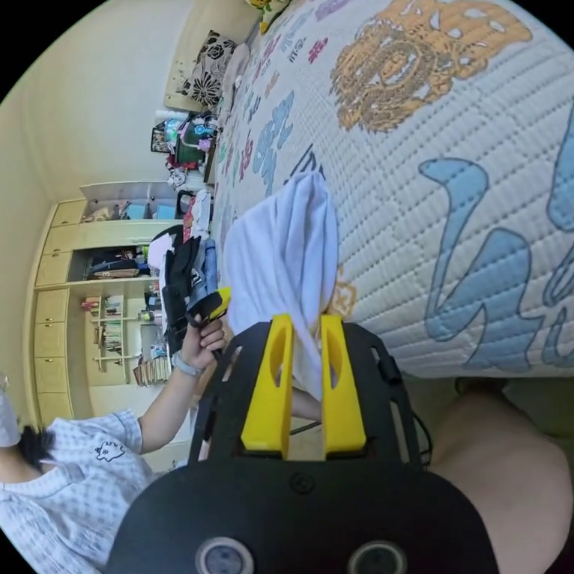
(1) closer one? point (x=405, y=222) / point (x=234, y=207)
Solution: point (x=405, y=222)
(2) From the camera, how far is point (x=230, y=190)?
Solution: 555 mm
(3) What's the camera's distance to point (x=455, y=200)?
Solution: 64 mm
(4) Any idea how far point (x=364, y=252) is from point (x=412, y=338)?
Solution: 53 mm
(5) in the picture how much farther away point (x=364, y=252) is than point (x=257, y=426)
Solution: 52 mm
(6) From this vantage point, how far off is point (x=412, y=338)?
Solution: 92 mm
